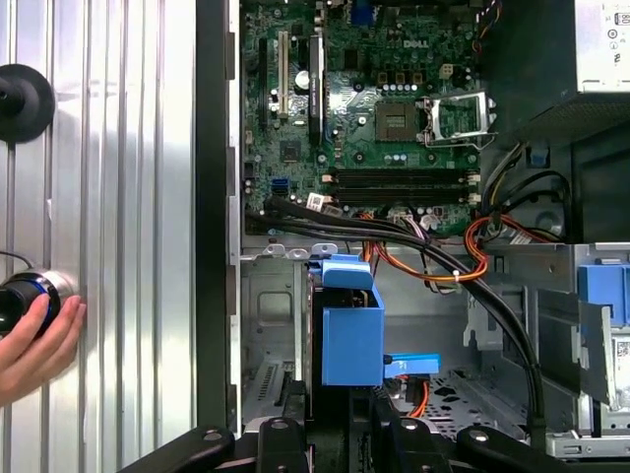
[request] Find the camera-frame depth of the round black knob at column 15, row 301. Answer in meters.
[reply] 0.365 m
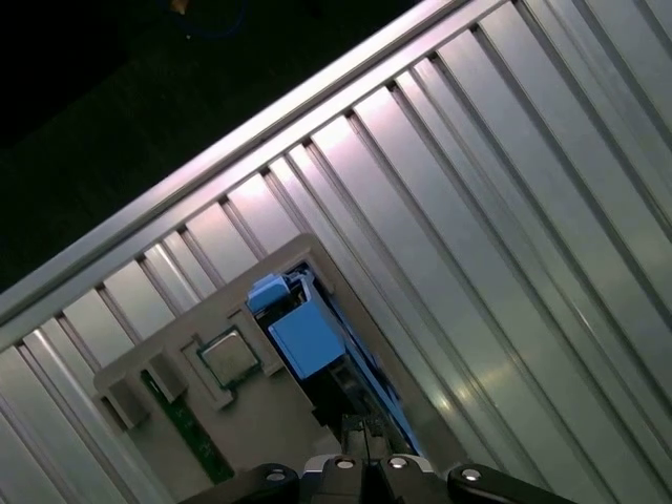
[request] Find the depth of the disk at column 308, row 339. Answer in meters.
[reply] 0.169 m
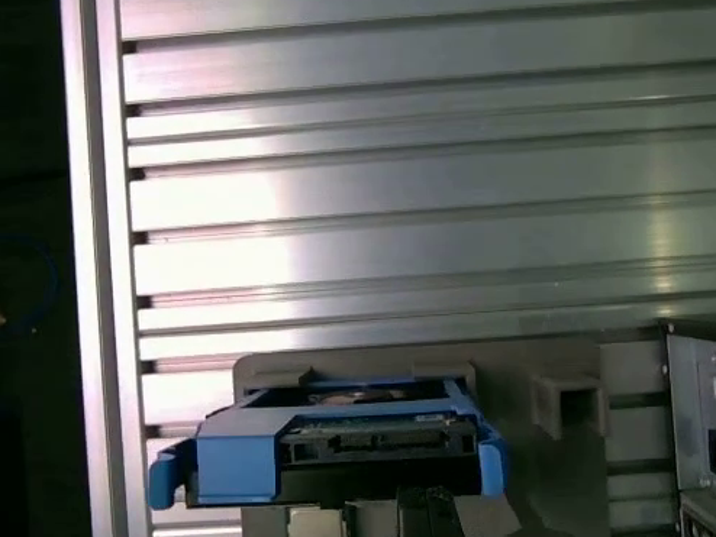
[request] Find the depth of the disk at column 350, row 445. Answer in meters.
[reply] 0.192 m
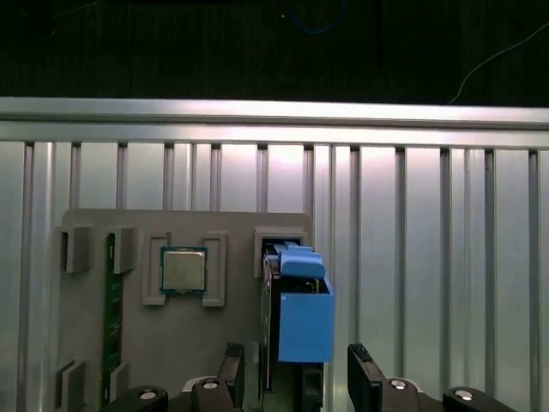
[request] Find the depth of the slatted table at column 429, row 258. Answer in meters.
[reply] 0.289 m
